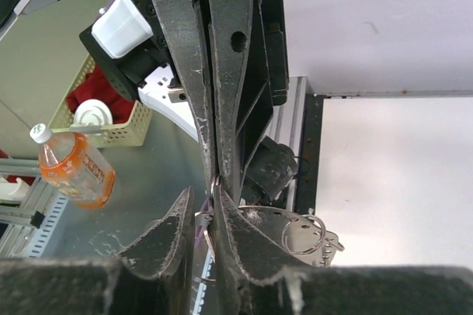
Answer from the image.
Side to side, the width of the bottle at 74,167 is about 9.5 centimetres.
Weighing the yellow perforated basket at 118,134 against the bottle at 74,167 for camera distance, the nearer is the bottle.
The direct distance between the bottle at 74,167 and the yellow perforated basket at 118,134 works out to 16.0 centimetres.
